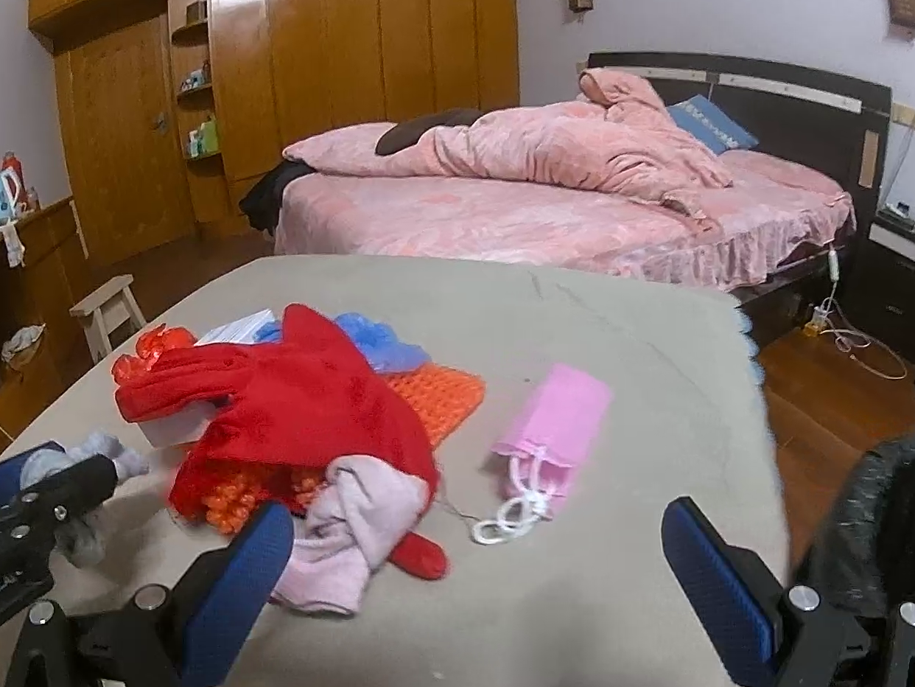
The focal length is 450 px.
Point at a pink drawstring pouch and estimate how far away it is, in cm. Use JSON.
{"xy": [552, 433], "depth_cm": 21.2}
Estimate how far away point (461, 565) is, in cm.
18.1
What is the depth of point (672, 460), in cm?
22.4
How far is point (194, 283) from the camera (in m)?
2.001
